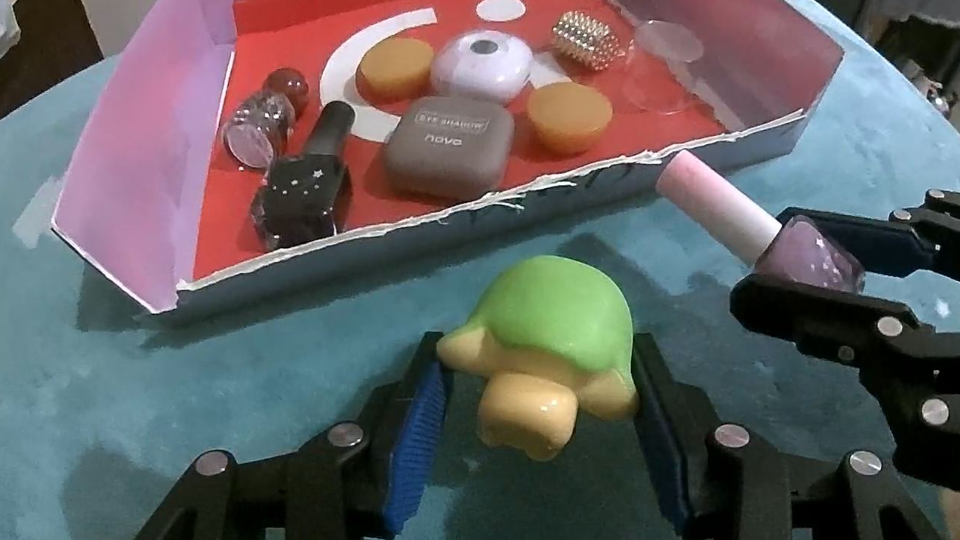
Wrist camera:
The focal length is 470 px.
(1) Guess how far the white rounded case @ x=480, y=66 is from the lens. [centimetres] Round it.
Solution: 21 centimetres
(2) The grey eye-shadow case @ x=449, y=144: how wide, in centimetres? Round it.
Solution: 5 centimetres
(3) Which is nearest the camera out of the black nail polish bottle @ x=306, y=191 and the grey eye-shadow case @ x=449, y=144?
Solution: The black nail polish bottle
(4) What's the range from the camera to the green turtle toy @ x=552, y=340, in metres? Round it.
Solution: 0.09 metres
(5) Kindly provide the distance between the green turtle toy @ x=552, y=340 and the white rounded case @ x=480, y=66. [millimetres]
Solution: 152 millimetres
